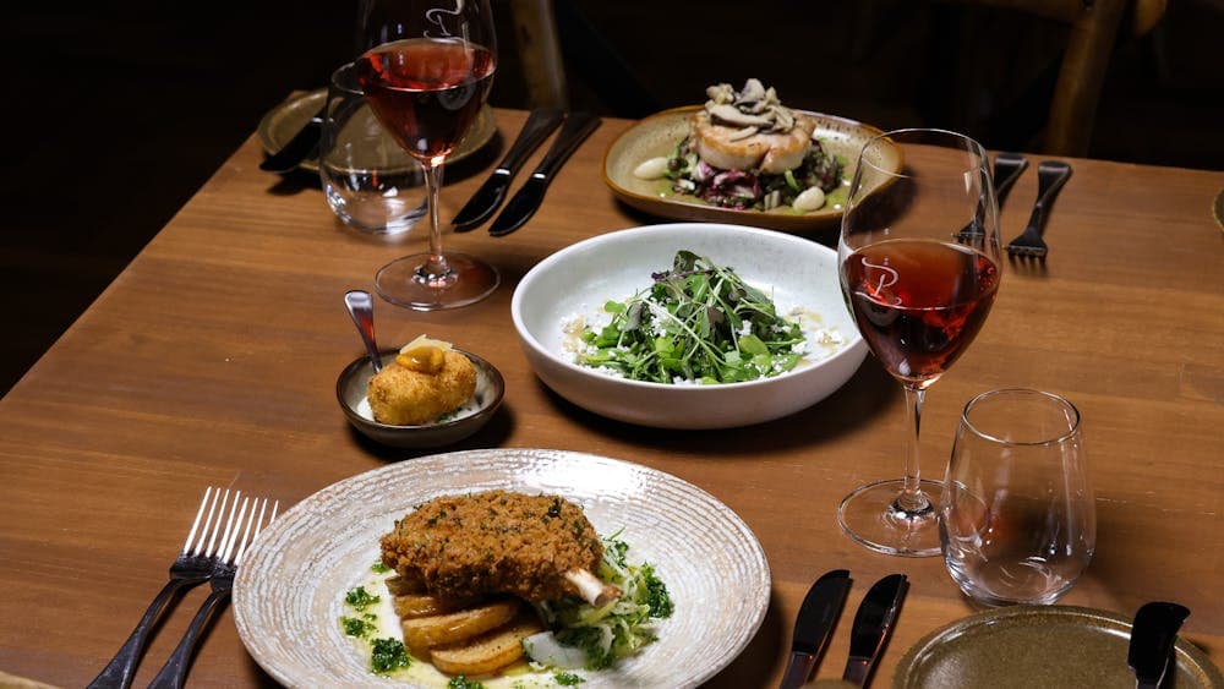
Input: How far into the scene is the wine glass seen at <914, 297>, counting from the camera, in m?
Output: 1.071 metres
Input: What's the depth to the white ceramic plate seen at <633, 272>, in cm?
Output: 138.0 centimetres
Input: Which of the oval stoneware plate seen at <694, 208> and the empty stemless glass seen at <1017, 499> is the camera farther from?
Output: The oval stoneware plate
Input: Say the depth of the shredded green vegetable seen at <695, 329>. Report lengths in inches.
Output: 49.2 inches
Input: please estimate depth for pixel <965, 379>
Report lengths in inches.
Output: 49.6 inches
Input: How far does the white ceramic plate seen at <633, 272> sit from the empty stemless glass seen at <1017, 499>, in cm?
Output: 42.5 centimetres
